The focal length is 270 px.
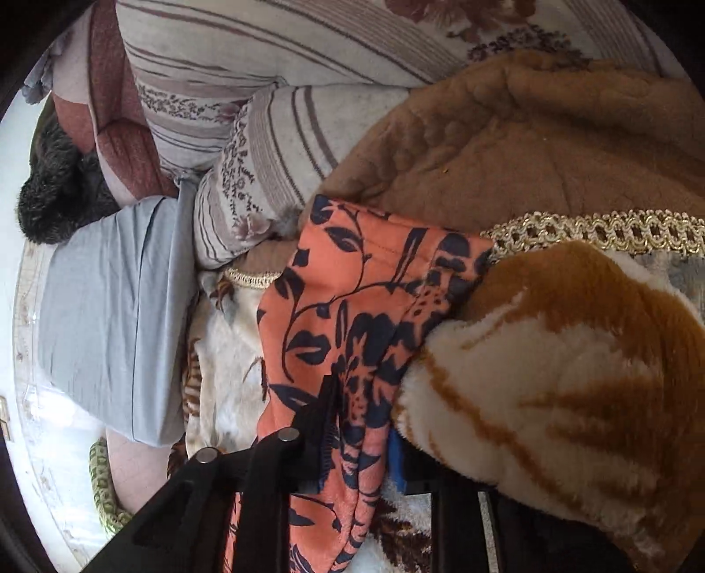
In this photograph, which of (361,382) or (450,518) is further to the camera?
(361,382)

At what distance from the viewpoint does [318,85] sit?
0.126m

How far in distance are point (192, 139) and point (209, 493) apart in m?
0.351

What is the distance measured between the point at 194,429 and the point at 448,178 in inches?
15.17

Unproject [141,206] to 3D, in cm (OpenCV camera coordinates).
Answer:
(-30.6, -14.6, 26.9)

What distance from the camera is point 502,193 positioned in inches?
3.37

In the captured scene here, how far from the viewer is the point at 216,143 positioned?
23.8cm

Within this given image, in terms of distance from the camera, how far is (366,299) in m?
0.100

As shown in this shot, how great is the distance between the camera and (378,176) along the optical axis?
118 millimetres

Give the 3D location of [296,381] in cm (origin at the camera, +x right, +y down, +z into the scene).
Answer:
(-2.7, 3.1, 11.4)

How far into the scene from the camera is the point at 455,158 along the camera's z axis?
0.098 meters

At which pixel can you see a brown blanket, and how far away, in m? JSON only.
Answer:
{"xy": [528, 132], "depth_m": 0.077}

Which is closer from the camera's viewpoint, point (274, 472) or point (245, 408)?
point (274, 472)

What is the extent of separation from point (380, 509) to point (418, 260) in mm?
111

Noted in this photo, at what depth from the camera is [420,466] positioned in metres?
0.064

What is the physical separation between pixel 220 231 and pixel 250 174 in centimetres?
8.7

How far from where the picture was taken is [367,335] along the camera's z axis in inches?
3.63

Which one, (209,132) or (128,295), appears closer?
(209,132)

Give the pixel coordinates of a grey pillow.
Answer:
[109, 317]
